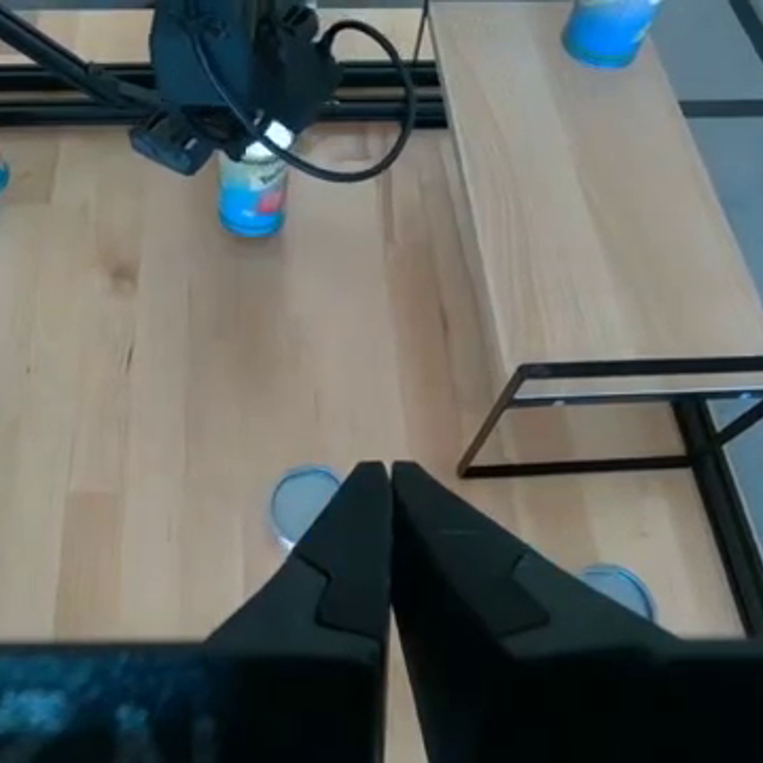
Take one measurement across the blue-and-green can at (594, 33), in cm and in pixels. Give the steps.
Actual size ≈ 6.5 cm
Endpoints: (564, 33), (645, 33)
Size in pixels = 645 − 564 = 81 px
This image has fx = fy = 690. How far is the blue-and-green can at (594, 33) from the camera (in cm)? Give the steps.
Distance = focal length × actual size ÷ size in pixels = 690 × 6.5 ÷ 81 = 55.4 cm
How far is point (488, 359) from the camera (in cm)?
62.8
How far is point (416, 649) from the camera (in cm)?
8.5
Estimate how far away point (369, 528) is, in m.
0.08
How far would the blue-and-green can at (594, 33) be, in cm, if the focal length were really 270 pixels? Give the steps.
Distance = focal length × actual size ÷ size in pixels = 270 × 6.5 ÷ 81 = 21.7 cm
